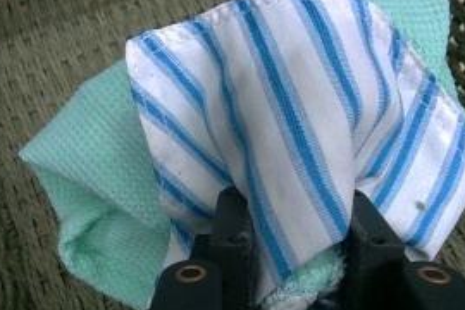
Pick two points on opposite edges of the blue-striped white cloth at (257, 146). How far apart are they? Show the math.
Physical size ≈ 8.6 cm
Edges: (155, 174), (446, 95)
Size in pixels = √((446 − 155)² + (174 − 95)²) = 302 px
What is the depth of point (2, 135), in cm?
21.8
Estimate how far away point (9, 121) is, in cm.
22.0
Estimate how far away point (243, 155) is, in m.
0.09
